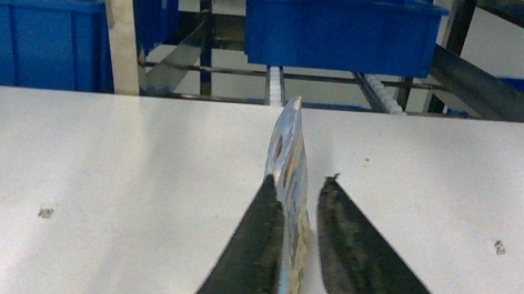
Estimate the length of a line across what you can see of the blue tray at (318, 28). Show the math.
True size ≈ 44.5 cm
Edge pixels: (246, 22), (436, 38)
Size in the image = sqrt((436 - 246)^2 + (38 - 22)^2) = 191 px
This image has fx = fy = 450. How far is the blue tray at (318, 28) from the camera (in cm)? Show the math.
Distance = focal length * true size / size in the image = 450 * 44.5 / 191 = 104.8 cm
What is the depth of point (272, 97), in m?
0.86
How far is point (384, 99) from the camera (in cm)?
90.4
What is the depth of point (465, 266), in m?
0.42
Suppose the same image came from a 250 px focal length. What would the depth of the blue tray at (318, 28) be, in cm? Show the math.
Distance = focal length * true size / size in the image = 250 * 44.5 / 191 = 58.2 cm
